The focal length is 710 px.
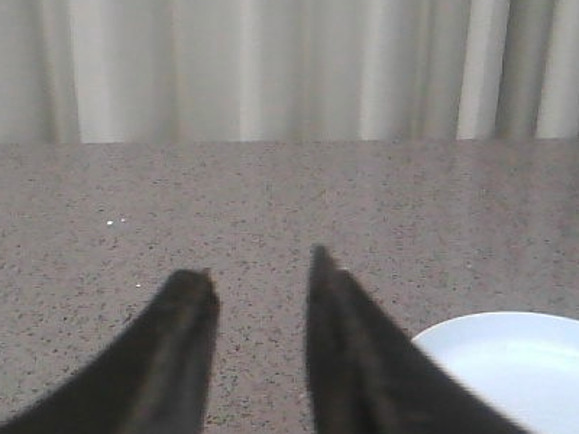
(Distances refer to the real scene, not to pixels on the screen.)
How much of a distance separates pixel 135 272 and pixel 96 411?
0.473 metres

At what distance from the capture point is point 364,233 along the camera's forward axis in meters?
0.593

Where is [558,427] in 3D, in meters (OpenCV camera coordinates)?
(0.145, 0.113, 0.404)

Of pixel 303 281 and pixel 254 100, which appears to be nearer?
pixel 303 281

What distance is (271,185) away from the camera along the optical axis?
2.211ft

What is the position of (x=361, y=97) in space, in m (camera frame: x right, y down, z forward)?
(0.077, -0.129, 0.761)

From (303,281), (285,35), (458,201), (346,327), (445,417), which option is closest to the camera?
(445,417)

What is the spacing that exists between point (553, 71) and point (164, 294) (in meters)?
0.734

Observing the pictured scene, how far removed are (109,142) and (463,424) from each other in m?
0.733

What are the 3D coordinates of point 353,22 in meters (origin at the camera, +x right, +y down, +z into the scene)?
(0.067, -0.202, 0.725)

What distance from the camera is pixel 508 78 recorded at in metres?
0.769

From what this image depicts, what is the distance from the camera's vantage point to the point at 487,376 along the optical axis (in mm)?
441

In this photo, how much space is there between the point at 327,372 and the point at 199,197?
1.810 feet

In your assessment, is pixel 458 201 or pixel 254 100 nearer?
pixel 458 201

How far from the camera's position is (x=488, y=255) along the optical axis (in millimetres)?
564

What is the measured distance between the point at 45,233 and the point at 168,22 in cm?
27.2

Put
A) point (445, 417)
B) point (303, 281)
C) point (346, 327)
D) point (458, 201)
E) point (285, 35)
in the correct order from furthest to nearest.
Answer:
point (285, 35) → point (458, 201) → point (303, 281) → point (346, 327) → point (445, 417)

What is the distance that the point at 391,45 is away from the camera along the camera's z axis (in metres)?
0.729

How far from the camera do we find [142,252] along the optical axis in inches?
22.30

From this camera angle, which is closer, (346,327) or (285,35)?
(346,327)

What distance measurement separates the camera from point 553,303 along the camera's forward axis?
1.669ft

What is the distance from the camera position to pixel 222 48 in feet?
2.405

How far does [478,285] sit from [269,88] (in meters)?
0.331
